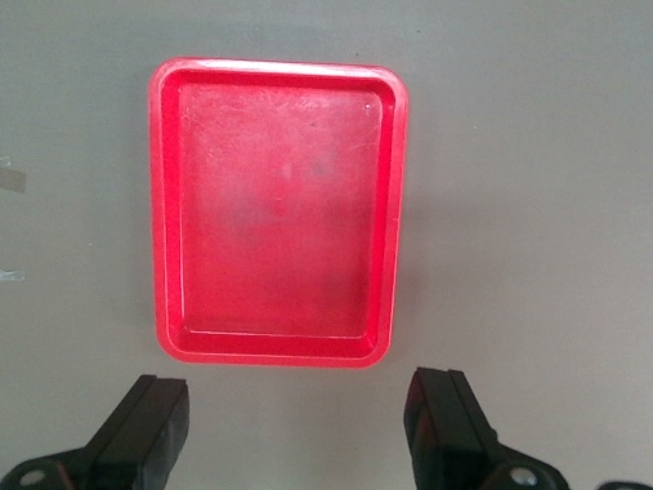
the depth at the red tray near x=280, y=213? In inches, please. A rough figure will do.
22 in
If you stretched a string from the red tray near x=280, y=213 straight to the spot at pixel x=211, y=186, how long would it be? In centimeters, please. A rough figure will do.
8 cm
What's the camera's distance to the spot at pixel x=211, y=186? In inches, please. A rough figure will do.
22 in
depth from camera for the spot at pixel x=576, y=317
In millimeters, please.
594 mm
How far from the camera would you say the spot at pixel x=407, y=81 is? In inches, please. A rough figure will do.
21 in
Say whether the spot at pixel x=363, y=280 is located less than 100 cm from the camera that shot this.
yes
